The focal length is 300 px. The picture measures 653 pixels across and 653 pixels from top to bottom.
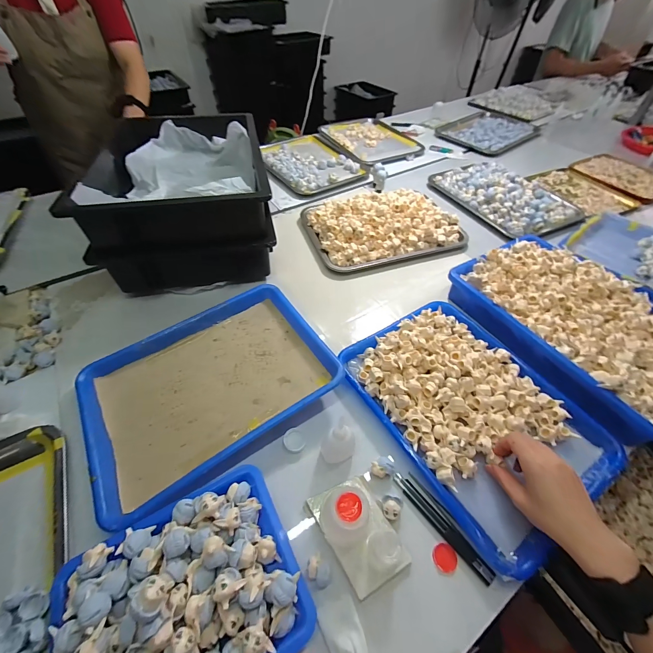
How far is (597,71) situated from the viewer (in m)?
1.52

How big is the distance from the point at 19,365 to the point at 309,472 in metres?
0.48

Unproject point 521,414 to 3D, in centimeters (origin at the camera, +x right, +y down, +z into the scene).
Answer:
(26.0, 11.7, 39.9)

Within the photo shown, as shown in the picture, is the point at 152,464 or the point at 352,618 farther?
the point at 152,464

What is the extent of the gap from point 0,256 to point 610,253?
1.31 meters

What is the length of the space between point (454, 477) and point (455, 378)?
0.13 meters

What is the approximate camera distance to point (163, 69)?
1669 millimetres

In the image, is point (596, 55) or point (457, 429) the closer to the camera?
point (457, 429)

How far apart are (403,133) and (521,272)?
32.31 inches

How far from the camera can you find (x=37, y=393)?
43.8 centimetres

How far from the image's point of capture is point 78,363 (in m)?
0.48

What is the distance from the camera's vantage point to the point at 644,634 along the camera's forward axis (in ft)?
0.79

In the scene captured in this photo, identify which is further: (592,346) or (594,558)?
(592,346)

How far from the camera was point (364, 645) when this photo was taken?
0.934 ft

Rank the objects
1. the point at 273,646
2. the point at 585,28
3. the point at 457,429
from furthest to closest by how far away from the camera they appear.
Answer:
the point at 585,28
the point at 457,429
the point at 273,646

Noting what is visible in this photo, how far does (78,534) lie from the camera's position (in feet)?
1.10

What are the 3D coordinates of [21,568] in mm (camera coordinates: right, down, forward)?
(-320, 254, 314)

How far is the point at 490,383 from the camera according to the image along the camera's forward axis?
1.431ft

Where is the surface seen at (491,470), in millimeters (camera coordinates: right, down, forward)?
(204, 177, 369)

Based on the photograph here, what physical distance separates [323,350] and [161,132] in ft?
2.22

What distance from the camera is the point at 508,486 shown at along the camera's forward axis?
341 mm

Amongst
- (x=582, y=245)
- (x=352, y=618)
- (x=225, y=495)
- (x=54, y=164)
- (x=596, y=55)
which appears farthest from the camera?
(x=596, y=55)

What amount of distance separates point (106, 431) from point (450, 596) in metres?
0.46
